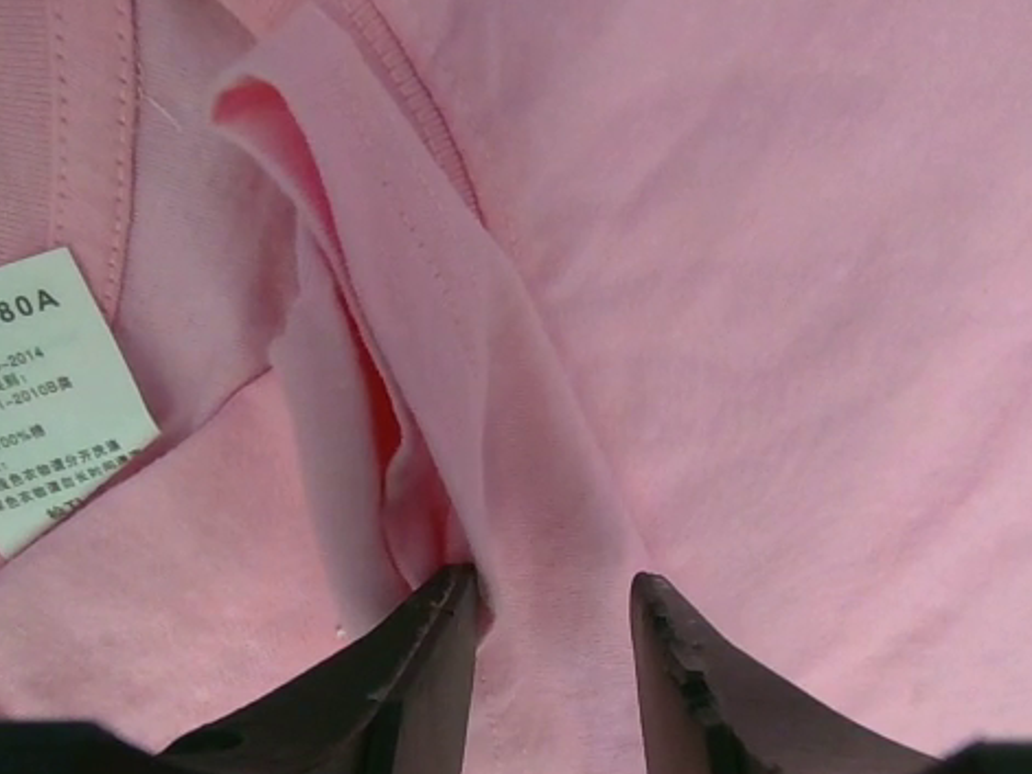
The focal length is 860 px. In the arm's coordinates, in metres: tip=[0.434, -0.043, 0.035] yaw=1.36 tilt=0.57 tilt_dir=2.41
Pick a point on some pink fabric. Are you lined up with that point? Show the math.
Pink fabric: at (811, 286)
Going straight down, the gripper lands at: (520, 539)
Offset right in the image ~ 0.057 m
Offset up in the image ~ 0.048 m
Image right, in the arm's axes = (cos(yaw), sin(yaw)) = (cos(1.36), sin(1.36)) = (0.209, 0.978)
Image up, in the arm's axes = (-sin(yaw), cos(yaw)) = (-0.978, 0.209)
Move = offset right * image right + offset up * image up = 0.057 * (0.209, 0.978) + 0.048 * (-0.978, 0.209) = (-0.035, 0.066) m
New position = tip + move = (0.434, -0.043) + (-0.035, 0.066) = (0.399, 0.023) m
Distance to move = sqrt((-0.035)**2 + 0.066**2) = 0.075 m
Lined up (within 0.02 m)? 0.075 >= 0.02, so no
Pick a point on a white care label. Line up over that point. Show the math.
White care label: at (3, 358)
Going straight down, the gripper lands at: (520, 539)
Offset right in the image ~ -0.082 m
Offset up in the image ~ 0.042 m
Image right, in the arm's axes = (cos(yaw), sin(yaw)) = (cos(1.36), sin(1.36)) = (0.209, 0.978)
Image up, in the arm's axes = (-sin(yaw), cos(yaw)) = (-0.978, 0.209)
Move = offset right * image right + offset up * image up = -0.082 * (0.209, 0.978) + 0.042 * (-0.978, 0.209) = (-0.058, -0.071) m
New position = tip + move = (0.434, -0.043) + (-0.058, -0.071) = (0.376, -0.114) m
Distance to move = sqrt((-0.058)**2 + (-0.071)**2) = 0.092 m
Lined up before the move (within 0.02 m)? 0.092 >= 0.02, so no
